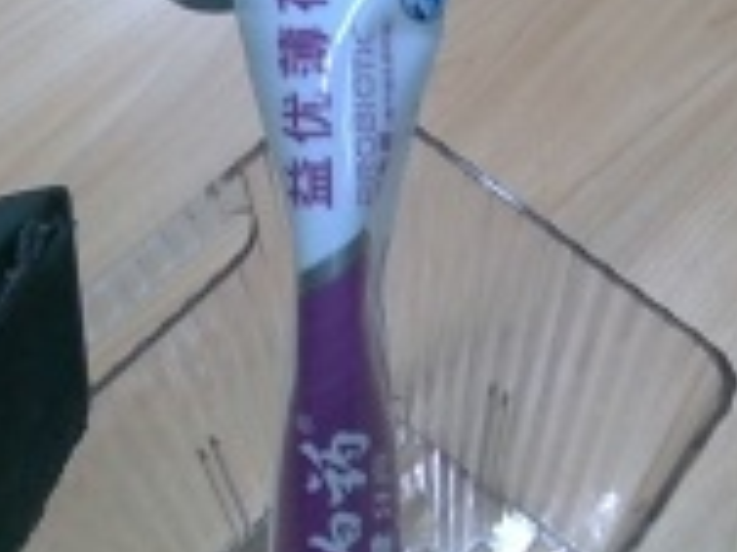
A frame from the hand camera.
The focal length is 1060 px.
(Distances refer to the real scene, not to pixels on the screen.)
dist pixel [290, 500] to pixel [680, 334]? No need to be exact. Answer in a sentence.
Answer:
Measured in 3D, the distance from pixel [290, 500] to pixel [680, 334] is 0.07 metres.
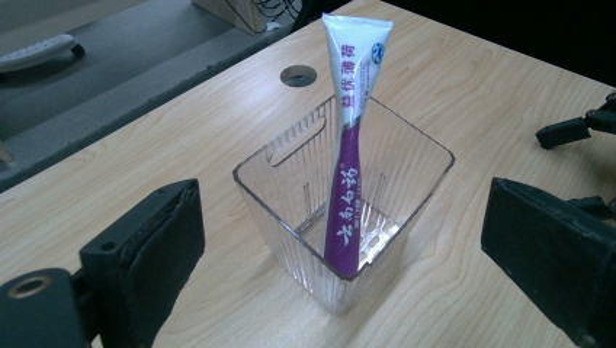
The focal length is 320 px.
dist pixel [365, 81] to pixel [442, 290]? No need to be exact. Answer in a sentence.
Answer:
Measured in 3D, the distance from pixel [365, 81] to pixel [442, 290] is 0.17 metres.
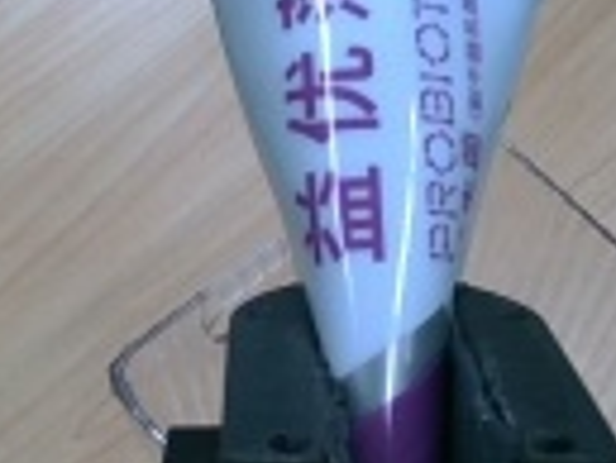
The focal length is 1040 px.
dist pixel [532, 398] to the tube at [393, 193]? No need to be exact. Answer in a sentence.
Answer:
Measured in 3D, the distance from pixel [532, 398] to the tube at [393, 193] is 0.02 metres.
